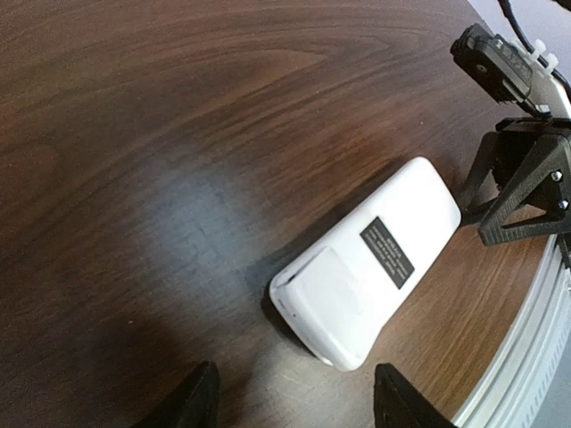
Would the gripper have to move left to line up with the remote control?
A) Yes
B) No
B
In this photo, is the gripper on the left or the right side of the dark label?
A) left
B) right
A
